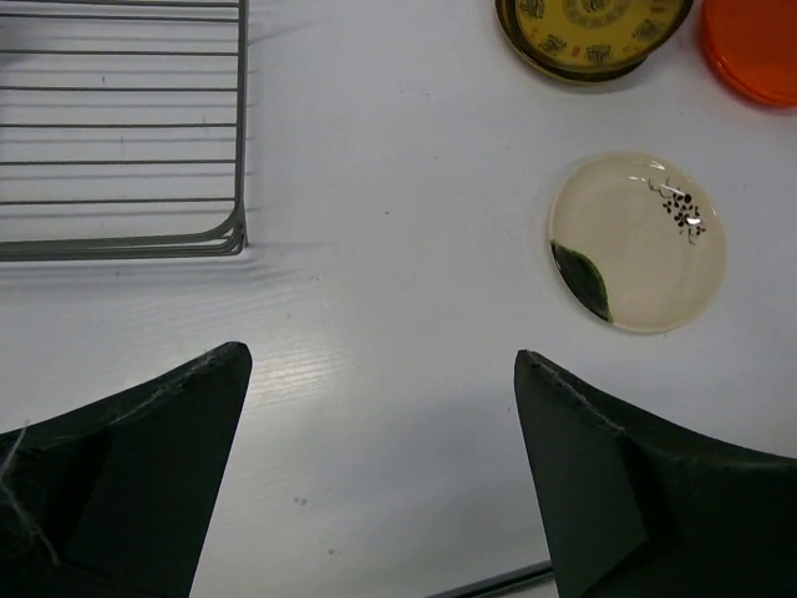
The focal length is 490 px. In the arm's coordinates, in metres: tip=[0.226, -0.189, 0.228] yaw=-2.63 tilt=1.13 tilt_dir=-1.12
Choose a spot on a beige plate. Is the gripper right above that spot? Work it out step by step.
Beige plate: at (638, 236)
Spot straight below the gripper: (351, 395)
Error right in the image ≈ 0.235 m
Error up in the image ≈ 0.134 m
Image right, in the arm's axes = (cos(yaw), sin(yaw)) = (cos(-2.63), sin(-2.63)) = (-0.872, -0.490)
Image up, in the arm's axes = (-sin(yaw), cos(yaw)) = (0.490, -0.872)
Move = error right × image right + error up × image up = 0.235 × (-0.872, -0.490) + 0.134 × (0.490, -0.872) = (-0.139, -0.232) m
New position = tip + move = (0.226, -0.189) + (-0.139, -0.232) = (0.087, -0.421) m
Distance to move = √((-0.139)² + (-0.232)²) = 0.270 m
Lined up (within 0.02 m)? 0.270 ≥ 0.02, so no
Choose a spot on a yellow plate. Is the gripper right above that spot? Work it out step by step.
Yellow plate: at (579, 36)
Spot straight below the gripper: (351, 395)
Error right in the image ≈ 0.188 m
Error up in the image ≈ 0.308 m
Image right, in the arm's axes = (cos(yaw), sin(yaw)) = (cos(-2.63), sin(-2.63)) = (-0.872, -0.490)
Image up, in the arm's axes = (-sin(yaw), cos(yaw)) = (0.490, -0.872)
Move = error right × image right + error up × image up = 0.188 × (-0.872, -0.490) + 0.308 × (0.490, -0.872) = (-0.013, -0.361) m
New position = tip + move = (0.226, -0.189) + (-0.013, -0.361) = (0.213, -0.550) m
Distance to move = √((-0.013)² + (-0.361)²) = 0.361 m
Lined up (within 0.02 m)? 0.361 ≥ 0.02, so no
